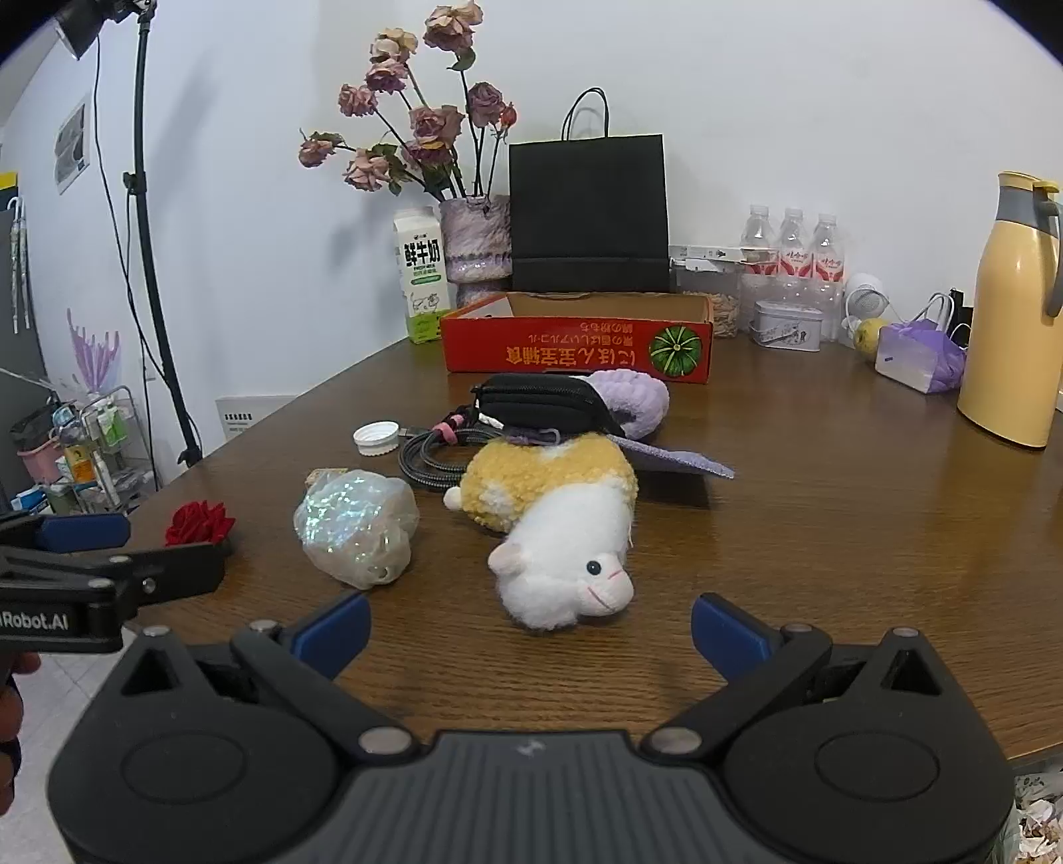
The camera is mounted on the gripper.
Does the black pouch at <563, 403> fit in 5 cm of space side to side? Answer in JSON. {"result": true}
What size is the black pouch at <563, 403> along its longest edge, in centimeters? No need to be exact. Answer in JSON. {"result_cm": 7}
what's the real distance the plush toy at <563, 502> to the black pouch at <563, 403>
[centimeters] No need to be exact. Answer in JSON. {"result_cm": 6}
